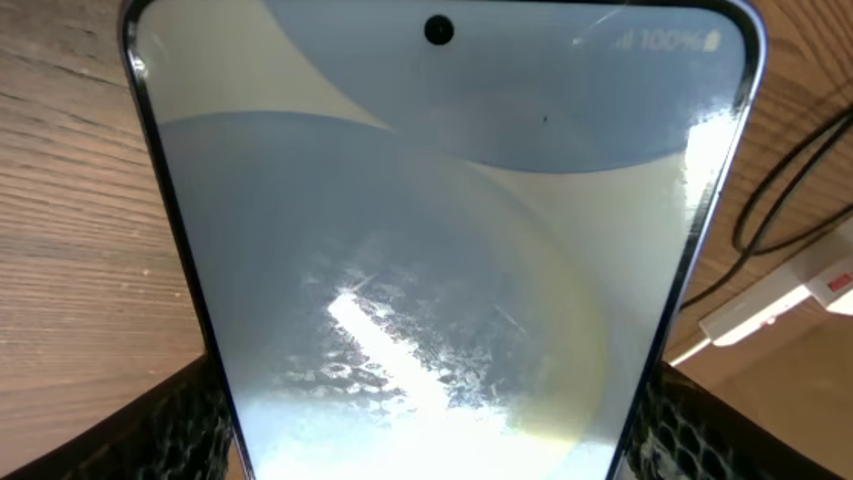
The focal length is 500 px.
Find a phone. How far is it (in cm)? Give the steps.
Position in the image: (442, 144)
Edge pixels: (171, 223), (703, 233)
Size in the image = √((703 - 171)² + (233 - 223)²) = 532 px
Physical size ≈ 7.3 cm
Depth = focal length × physical size / size in the image = 500 × 7.3 / 532 = 6.9 cm
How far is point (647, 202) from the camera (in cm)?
6.6
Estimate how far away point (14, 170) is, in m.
0.14
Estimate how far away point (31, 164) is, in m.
0.14
